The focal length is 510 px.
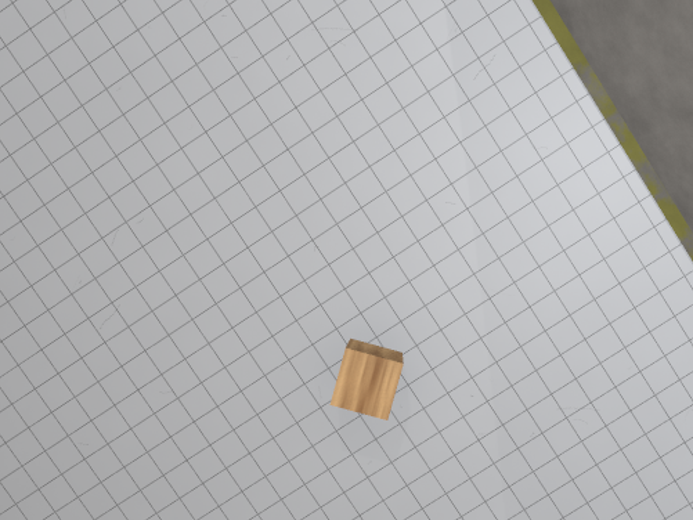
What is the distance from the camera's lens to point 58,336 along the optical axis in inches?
11.84

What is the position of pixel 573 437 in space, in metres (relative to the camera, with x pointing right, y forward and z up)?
(0.129, 0.274, -0.101)

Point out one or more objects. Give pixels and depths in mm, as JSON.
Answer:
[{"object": "cube", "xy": [368, 379], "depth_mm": 254}]

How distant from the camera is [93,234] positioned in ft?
0.979

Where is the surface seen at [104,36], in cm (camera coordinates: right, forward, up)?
(-12.9, 29.7, 12.0)

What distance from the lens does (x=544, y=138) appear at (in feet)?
0.903

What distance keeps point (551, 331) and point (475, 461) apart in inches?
3.37

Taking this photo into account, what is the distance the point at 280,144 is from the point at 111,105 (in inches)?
3.71

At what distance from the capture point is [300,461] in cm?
28.8

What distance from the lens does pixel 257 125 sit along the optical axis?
0.950ft

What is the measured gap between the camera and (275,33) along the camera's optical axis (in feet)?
0.946

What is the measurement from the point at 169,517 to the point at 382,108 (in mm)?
261

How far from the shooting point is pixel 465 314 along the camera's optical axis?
279mm

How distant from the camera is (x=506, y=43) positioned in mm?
277
